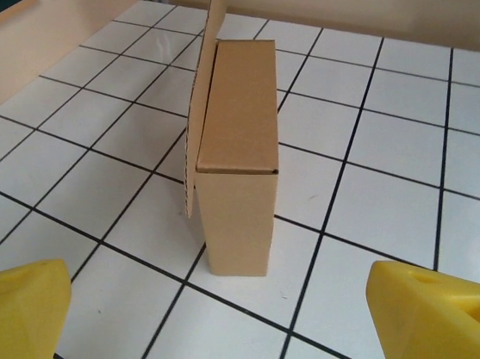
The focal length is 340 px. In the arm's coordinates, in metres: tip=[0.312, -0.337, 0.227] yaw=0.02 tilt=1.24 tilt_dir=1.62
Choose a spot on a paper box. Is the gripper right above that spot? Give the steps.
Paper box: at (236, 135)
Where the gripper would land: below the picture
Error right in the picture ≈ 0.008 m
Error up in the picture ≈ 0.125 m
Picture right, in the arm's axes = (cos(yaw), sin(yaw)) = (cos(0.02), sin(0.02)) = (1.000, 0.020)
Picture up, in the arm's axes = (-sin(yaw), cos(yaw)) = (-0.020, 1.000)
Move = error right · picture right + error up · picture up = 0.008 · (1.000, 0.020) + 0.125 · (-0.020, 1.000) = (0.005, 0.125) m
Target = tip + move = (0.312, -0.337) + (0.005, 0.125) = (0.317, -0.212) m
Length of the move = √(0.005² + 0.125²) = 0.125 m
Lined up (within 0.02 m)? 0.125 ≥ 0.02, so no
